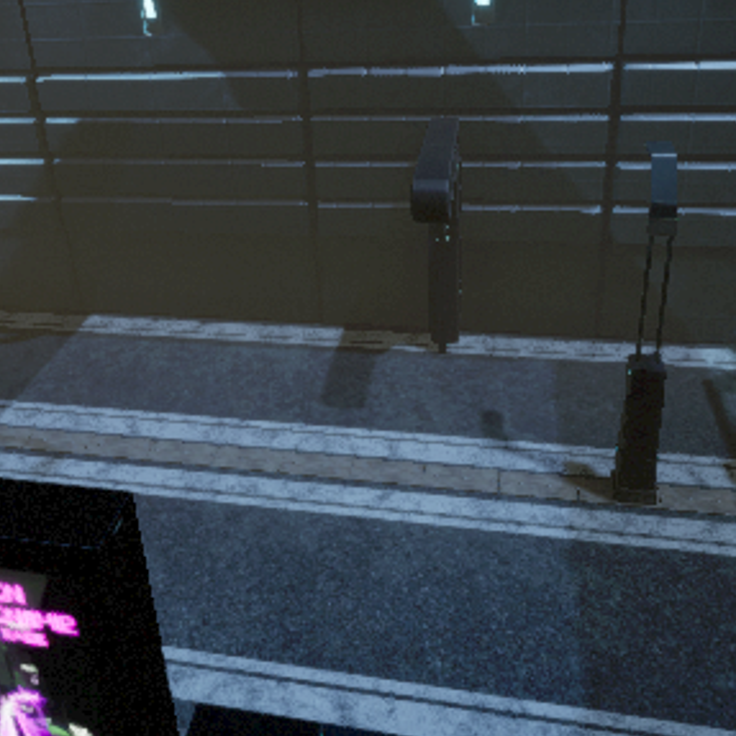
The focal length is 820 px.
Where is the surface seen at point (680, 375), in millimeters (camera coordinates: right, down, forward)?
(6081, 13, 16940)

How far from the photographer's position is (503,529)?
13617mm

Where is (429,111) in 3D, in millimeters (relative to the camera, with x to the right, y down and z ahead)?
(1213, -5129, 15840)

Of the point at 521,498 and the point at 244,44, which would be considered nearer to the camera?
the point at 521,498

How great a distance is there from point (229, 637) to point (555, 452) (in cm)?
643

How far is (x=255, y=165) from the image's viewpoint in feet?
55.0

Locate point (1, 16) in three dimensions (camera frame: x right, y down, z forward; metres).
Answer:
(-7.80, -7.43, 15.89)

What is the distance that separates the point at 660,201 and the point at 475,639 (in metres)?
6.45

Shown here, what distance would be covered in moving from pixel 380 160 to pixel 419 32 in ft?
8.85

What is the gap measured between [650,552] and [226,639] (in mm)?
6307

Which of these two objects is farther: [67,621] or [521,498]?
[521,498]

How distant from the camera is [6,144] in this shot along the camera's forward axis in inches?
682

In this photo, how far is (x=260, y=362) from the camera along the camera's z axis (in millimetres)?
17720

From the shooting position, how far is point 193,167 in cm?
1700

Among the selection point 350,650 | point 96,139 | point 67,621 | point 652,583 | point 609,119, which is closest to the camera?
point 67,621

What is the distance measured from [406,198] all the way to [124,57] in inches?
261

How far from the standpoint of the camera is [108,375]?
57.3ft

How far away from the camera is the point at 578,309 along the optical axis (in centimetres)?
1781

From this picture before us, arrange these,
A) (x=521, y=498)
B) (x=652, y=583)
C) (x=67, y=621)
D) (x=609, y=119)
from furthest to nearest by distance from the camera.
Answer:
1. (x=609, y=119)
2. (x=521, y=498)
3. (x=652, y=583)
4. (x=67, y=621)

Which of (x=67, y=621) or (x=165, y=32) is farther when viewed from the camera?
(x=165, y=32)

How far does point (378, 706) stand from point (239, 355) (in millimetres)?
8658

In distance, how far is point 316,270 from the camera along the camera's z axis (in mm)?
18369

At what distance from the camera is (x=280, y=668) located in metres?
11.6
